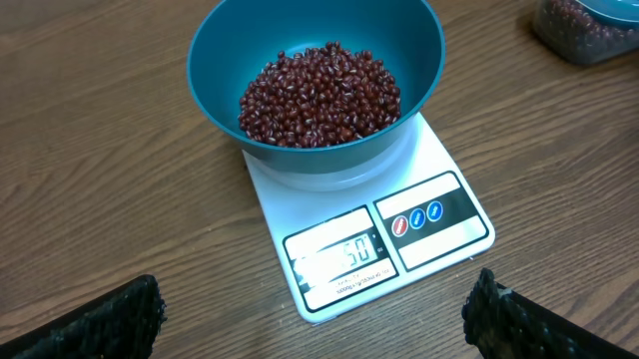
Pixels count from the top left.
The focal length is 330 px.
The distance from the camera to the wooden desk at (100, 179) is 29.7 cm.
From the camera's viewpoint, the farther of the blue bowl at (212, 62) and the point at (560, 96) is the point at (560, 96).
Between the point at (328, 30) and the point at (352, 242), the more distant from the lens is the point at (328, 30).
The estimated distance from the wooden desk at (100, 179) to the white scale at (431, 150) is 29.5 cm.
Looking through the camera, the white scale at (431, 150) is about 25.8 cm away.
Comparing how far the point at (77, 336) and the point at (241, 231) are from the camera, the nearer is the point at (77, 336).
